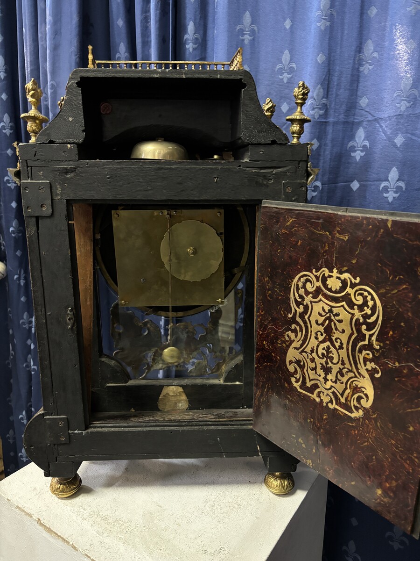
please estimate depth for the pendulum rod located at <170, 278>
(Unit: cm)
72.6cm
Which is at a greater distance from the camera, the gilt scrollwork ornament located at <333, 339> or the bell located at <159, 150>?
the bell
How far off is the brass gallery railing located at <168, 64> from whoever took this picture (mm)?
686mm
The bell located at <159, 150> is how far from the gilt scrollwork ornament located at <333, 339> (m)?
0.292m
